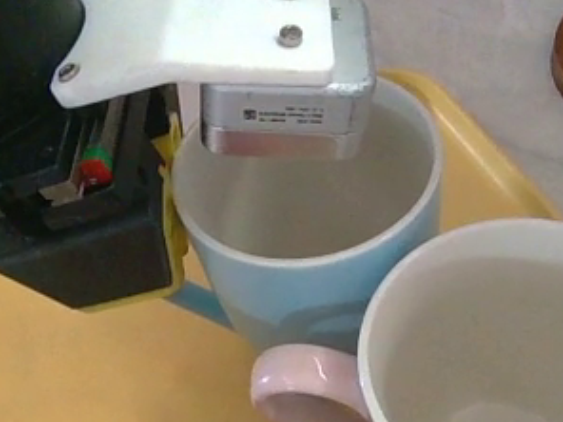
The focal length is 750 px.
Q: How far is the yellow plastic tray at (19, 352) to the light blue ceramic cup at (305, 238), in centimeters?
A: 15.0
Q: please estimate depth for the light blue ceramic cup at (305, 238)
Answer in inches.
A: 10.4
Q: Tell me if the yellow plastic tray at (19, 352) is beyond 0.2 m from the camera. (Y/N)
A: Y
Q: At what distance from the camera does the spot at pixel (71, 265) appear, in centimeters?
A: 21.5
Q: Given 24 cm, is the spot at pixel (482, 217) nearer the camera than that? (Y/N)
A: N
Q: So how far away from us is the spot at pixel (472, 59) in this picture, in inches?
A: 15.6
